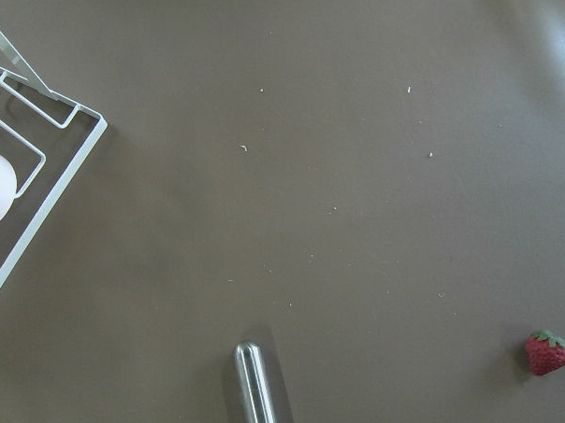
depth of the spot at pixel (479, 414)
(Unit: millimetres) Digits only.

355

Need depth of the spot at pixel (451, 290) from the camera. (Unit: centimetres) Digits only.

38.2

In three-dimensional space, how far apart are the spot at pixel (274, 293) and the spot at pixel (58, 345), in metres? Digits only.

0.179

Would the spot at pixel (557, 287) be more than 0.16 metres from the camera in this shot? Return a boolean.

True

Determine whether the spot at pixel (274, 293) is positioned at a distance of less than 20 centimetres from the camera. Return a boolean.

False

